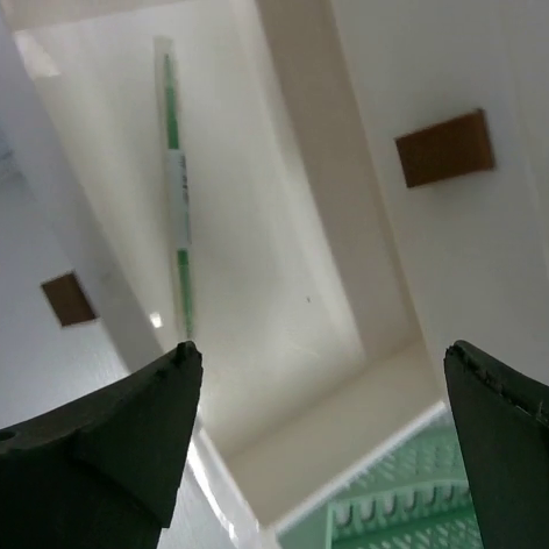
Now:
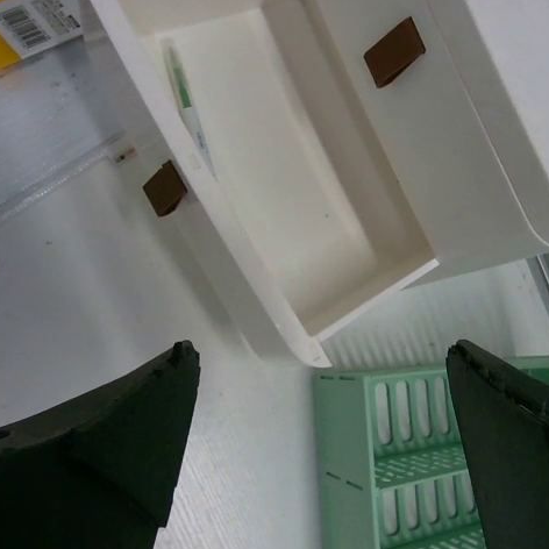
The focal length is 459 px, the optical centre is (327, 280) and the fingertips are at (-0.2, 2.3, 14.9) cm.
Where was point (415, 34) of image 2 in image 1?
[484, 140]
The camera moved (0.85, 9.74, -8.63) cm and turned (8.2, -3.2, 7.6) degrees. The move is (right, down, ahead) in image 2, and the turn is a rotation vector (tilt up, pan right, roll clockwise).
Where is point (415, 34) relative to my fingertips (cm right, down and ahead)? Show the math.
In image 1: (484, 140)
Lens distortion: small
Corrected for the turn = (484, 140) rotated by (-8.2, 3.2, -7.6) degrees = (492, 186)
Parallax in y = 186 - 34 = 152 px
Pixels from centre = 186 - 280 = -94 px
Depth = (focal length · move down - pixels from centre · move ahead) / parallax = (459 · 9.74 - (-94) · (-8.63)) / 152 = (4470.66 - 811.22) / 152 = 3659.44 / 152 = 24.1 cm
Right of the camera = (x - centre x) · depth / focal length = (415 - 327) · 24.1 / 459 = 4.6 cm
Down from the camera = (y - centre y) · depth / focal length = (34 - 280) · 24.1 / 459 = -12.9 cm
Offset = (right, down, depth) - fingertips = (4.6, -12.9, 24.1) - (-0.2, 2.3, 14.9) = (4.8, -15.2, 9.2) cm
Between the fingers? no
